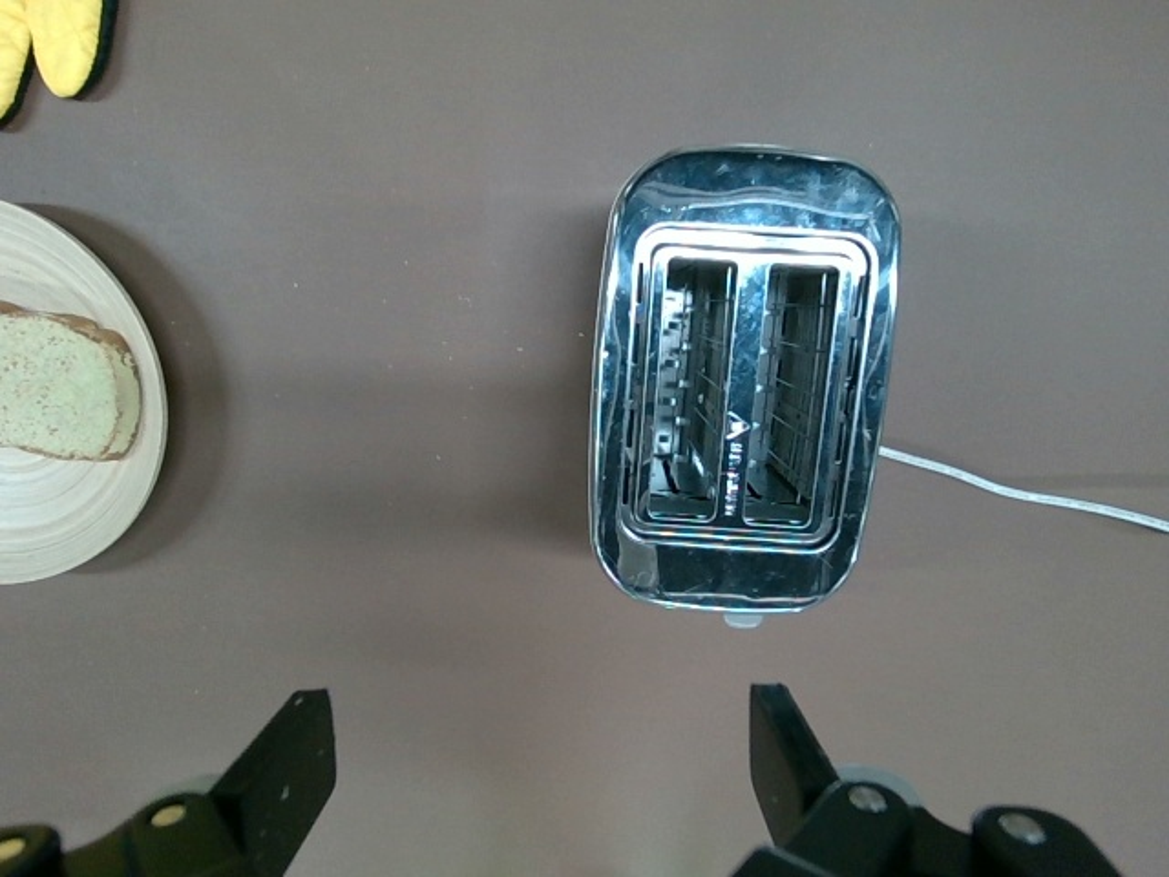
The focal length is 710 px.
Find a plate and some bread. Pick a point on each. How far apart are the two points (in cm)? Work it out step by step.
Plate: pixel (66, 510), depth ≈ 56.2 cm
Bread: pixel (70, 393), depth ≈ 52.6 cm
Gap across the image ≈ 9.6 cm
Depth gap = 56.2 − 52.6 = 3.6 cm
Distance = √(gap across the image² + depth gap²) = √(9.6² + 3.6²) = 10.3 cm
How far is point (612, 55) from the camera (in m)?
0.506
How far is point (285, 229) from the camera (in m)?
0.540
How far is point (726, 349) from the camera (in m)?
0.369
